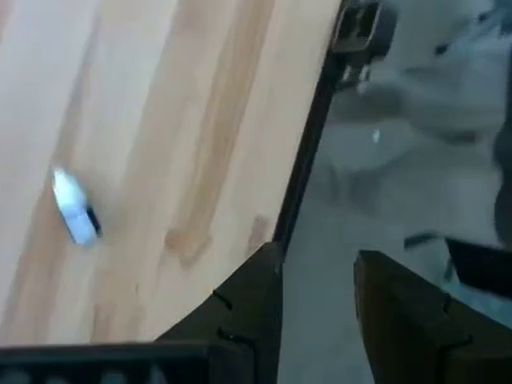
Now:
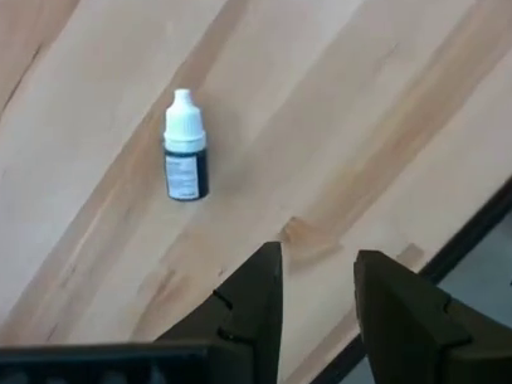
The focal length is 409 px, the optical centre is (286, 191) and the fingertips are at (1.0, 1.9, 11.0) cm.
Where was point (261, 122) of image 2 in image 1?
[120, 174]
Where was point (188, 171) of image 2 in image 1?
[85, 225]
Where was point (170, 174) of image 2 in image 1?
[73, 231]
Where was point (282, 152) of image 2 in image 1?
[142, 189]
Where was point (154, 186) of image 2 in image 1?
[63, 244]
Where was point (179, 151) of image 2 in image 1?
[73, 212]
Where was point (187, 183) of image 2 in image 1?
[87, 233]
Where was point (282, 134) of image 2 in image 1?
[137, 177]
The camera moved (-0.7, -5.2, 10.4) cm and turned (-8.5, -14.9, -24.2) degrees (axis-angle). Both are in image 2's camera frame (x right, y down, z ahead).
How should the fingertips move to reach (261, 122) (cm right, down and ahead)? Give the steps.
Same point in image 1: (120, 174)
Lens distortion: small
Without the rotation = (120, 174) rotated by (8.5, 14.9, 24.2) degrees = (262, 74)
Parallax in y = 74 − 122 = -48 px
Pixels from centre = 74 − 191 = -117 px
Depth = (focal length × move down − pixels from centre × move ahead) ÷ parallax = (409 × (-5.2) − (-117) × 10.4) ÷ (-48) = (-2126.8 − (-1216.8)) ÷ (-48) = -910 ÷ (-48) = 19.0 cm
Right of the camera = (x − centre x) × depth ÷ focal length = (261 − 286) × 19.0 ÷ 409 = -1.2 cm
Down from the camera = (y − centre y) × depth ÷ focal length = (122 − 191) × 19.0 ÷ 409 = -3.2 cm
From the fingertips = (right, down, depth) − fingertips = (-1.2, -3.2, 19.0) − (1.0, 1.9, 11.0) = (-2.2, -5.1, 8.0) cm
Between the fingers? no
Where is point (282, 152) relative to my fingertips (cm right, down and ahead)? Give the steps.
Same point in image 1: (142, 189)
Lens distortion: small
Without the rotation = (142, 189) rotated by (8.5, 14.9, 24.2) degrees = (275, 95)
Parallax in y = 95 − 152 = -57 px
Pixels from centre = 95 − 191 = -96 px
Depth = (focal length × move down − pixels from centre × move ahead) ÷ parallax = (409 × (-5.2) − (-96) × 10.4) ÷ (-57) = (-2126.8 − (-998.4)) ÷ (-57) = -1128.4 ÷ (-57) = 19.8 cm
Right of the camera = (x − centre x) × depth ÷ focal length = (282 − 286) × 19.8 ÷ 409 = -0.2 cm
Down from the camera = (y − centre y) × depth ÷ focal length = (152 − 191) × 19.8 ÷ 409 = -1.9 cm
From the fingertips = (right, down, depth) − fingertips = (-0.2, -1.9, 19.8) − (1.0, 1.9, 11.0) = (-1.2, -3.8, 8.8) cm
Between the fingers? no
